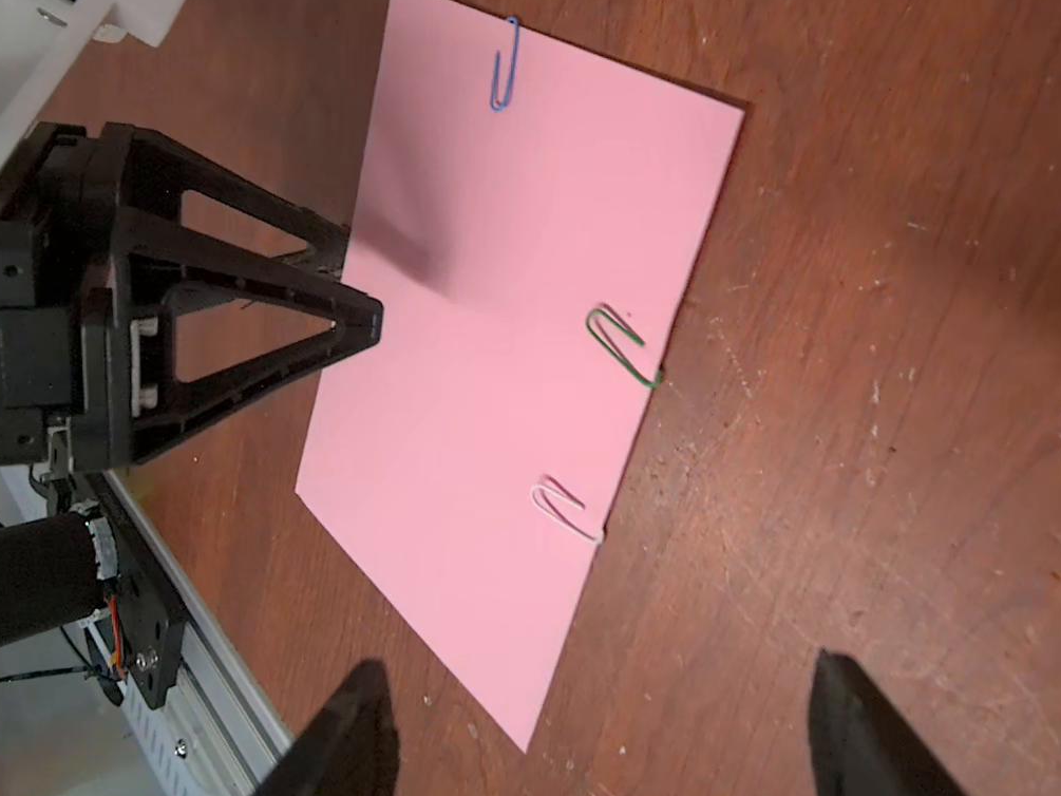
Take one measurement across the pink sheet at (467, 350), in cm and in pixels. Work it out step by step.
Real span ≈ 20.3 cm
Edge pixels: (385, 594), (570, 46)
Span in pixels = √((570 - 385)² + (594 - 46)²) = 578 px
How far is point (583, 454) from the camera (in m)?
0.215
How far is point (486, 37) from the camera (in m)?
0.231
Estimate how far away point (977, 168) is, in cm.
14.7
